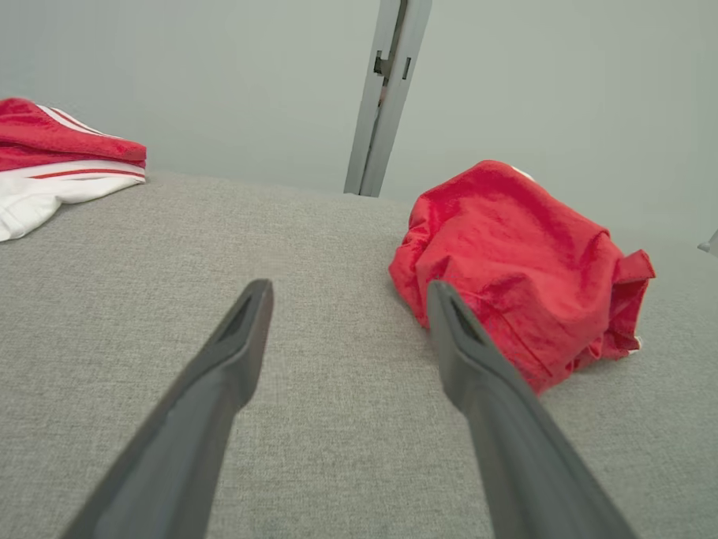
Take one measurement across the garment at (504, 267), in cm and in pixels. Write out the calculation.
Physical span ≈ 18.5 cm
Endpoints: (411, 213), (639, 346)
Span in pixels = √((639 − 411)² + (346 − 213)²) = 264 px
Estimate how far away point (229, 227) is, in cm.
33.5
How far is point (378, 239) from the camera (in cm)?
36.3
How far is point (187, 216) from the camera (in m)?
0.34
